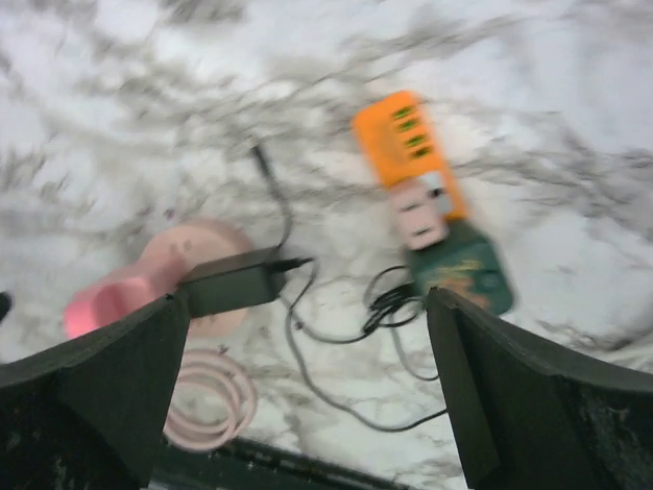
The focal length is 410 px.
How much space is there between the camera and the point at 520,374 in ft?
0.271

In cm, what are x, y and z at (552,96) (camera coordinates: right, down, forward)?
(17.1, -11.3, 30.7)

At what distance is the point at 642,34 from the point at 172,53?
35.2 centimetres

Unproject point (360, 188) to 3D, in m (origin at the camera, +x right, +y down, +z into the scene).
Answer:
(0.028, -0.047, 0.338)

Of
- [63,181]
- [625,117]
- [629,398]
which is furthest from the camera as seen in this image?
[63,181]

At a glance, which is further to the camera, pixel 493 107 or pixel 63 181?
pixel 63 181

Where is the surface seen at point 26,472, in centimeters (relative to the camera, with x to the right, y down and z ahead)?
(-4.9, 3.7, 6.7)

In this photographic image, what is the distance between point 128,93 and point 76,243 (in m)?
0.147

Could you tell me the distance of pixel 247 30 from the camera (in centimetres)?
31.5

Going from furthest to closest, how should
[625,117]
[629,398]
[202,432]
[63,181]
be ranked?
[202,432]
[63,181]
[625,117]
[629,398]

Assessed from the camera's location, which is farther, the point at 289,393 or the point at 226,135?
the point at 289,393

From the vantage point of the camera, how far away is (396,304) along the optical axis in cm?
35.6

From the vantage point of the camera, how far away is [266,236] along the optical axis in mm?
357

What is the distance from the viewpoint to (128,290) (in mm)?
262

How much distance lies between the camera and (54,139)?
0.352 meters

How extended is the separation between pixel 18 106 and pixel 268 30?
0.227m

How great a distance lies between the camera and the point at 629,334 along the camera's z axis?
13.74 inches

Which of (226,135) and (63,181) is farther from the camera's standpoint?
(63,181)

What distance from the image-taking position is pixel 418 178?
0.297 m

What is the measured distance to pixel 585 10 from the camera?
0.290 meters

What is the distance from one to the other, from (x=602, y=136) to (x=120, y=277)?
369mm

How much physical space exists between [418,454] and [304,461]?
0.381 ft

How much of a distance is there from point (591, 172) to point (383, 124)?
17.2cm
